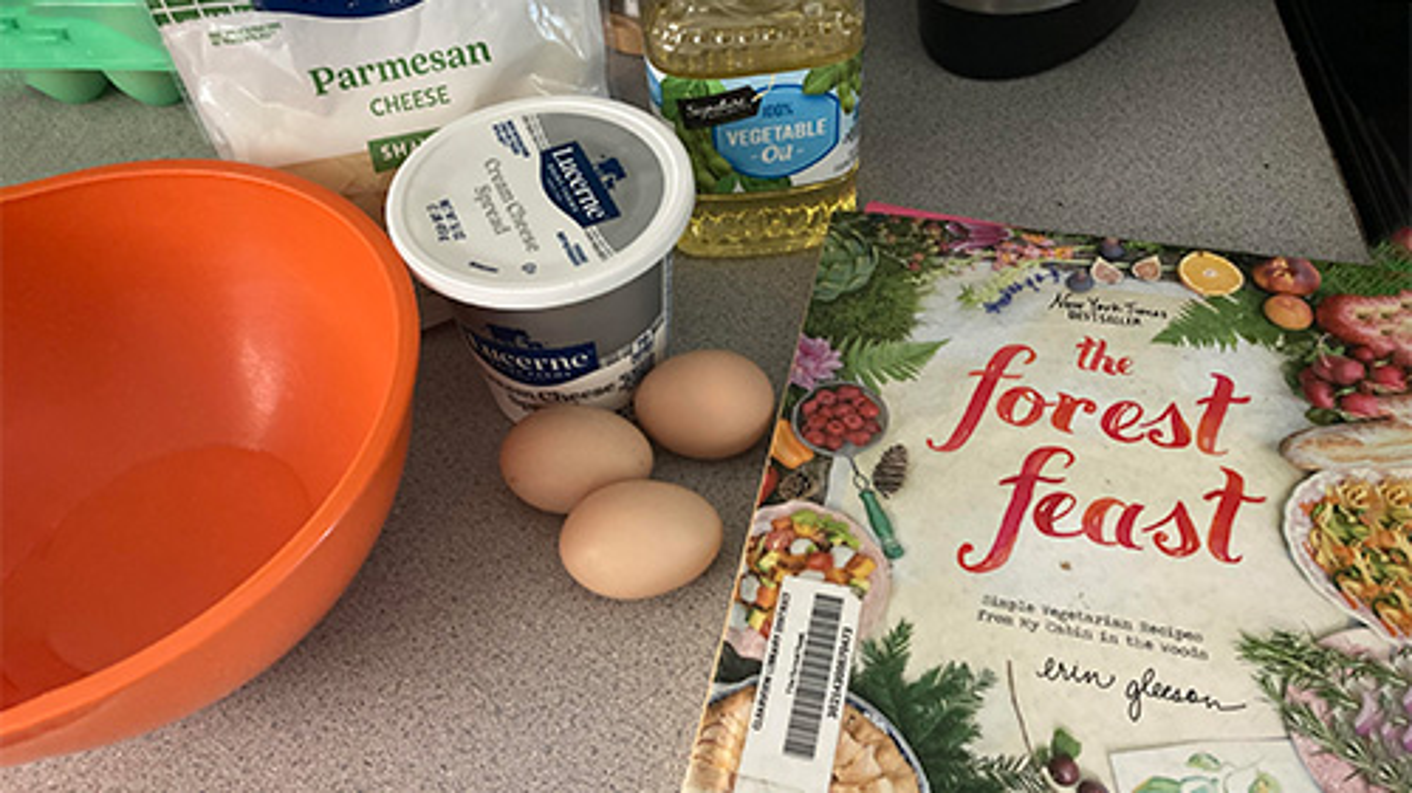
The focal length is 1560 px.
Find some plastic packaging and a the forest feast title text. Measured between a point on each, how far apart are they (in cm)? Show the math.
Plastic packaging: at (549, 244), depth ≈ 57.6 cm
The forest feast title text: at (1114, 427), depth ≈ 57.4 cm
Difference in the image plane ≈ 21.9 cm
Depth difference = 57.6 - 57.4 = 0.2 cm
Distance = √(difference in the image plane² + depth difference²) = √(21.9² + 0.2²) = 21.9 cm
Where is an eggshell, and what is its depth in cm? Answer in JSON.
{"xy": [639, 540], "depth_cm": 55.2}
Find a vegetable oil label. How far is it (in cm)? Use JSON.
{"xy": [763, 125], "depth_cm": 63.4}
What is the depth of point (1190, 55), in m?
0.788
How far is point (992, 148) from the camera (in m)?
0.742
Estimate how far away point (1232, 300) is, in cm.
60.4
